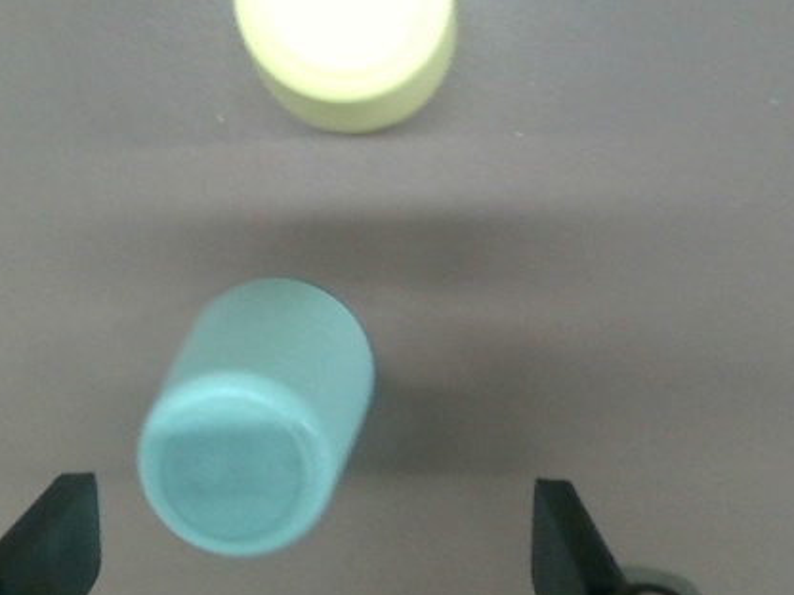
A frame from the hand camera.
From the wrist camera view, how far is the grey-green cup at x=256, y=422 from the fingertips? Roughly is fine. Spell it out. four centimetres
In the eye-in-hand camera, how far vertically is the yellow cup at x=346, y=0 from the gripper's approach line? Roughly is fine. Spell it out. eleven centimetres up
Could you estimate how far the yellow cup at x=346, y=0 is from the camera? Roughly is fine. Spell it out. nineteen centimetres
